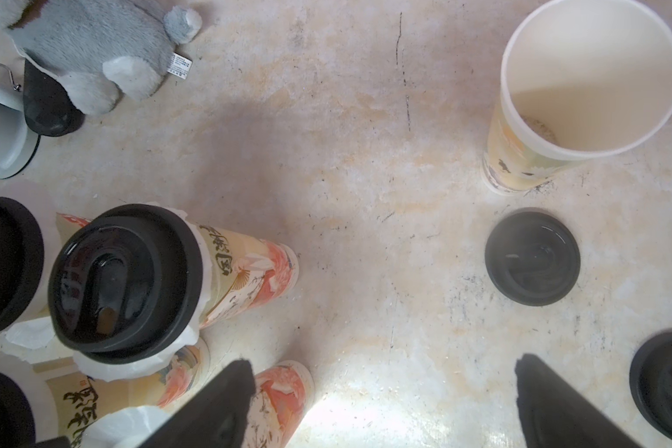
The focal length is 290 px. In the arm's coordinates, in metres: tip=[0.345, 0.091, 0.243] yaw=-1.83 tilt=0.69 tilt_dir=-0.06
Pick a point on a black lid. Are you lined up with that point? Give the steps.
Black lid: at (126, 278)
Where the gripper would land if it went straight down: (417, 313)
Error right in the picture ~ -0.155 m
Error up in the picture ~ 0.032 m
Picture right, in the arm's axes = (cos(yaw), sin(yaw)) = (cos(-1.83), sin(-1.83)) = (-0.256, -0.967)
Picture up, in the arm's axes = (-sin(yaw), cos(yaw)) = (0.967, -0.256)
Move = error right * picture right + error up * picture up = -0.155 * (-0.256, -0.967) + 0.032 * (0.967, -0.256) = (0.071, 0.142) m
Target = tip + move = (0.345, 0.091) + (0.071, 0.142) = (0.416, 0.233) m
Length of the move = sqrt(0.071**2 + 0.142**2) = 0.159 m
Lined up (within 0.02 m)? 0.159 >= 0.02, so no
